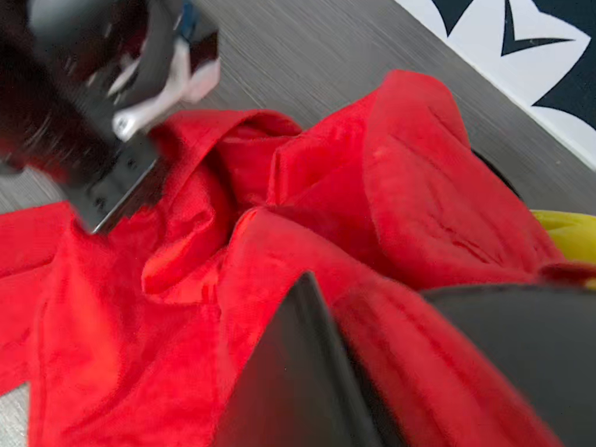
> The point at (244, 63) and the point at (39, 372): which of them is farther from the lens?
The point at (244, 63).
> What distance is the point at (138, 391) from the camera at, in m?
0.305 m.
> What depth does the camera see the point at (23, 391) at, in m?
0.302 m.
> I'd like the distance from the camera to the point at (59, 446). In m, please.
0.286 m.
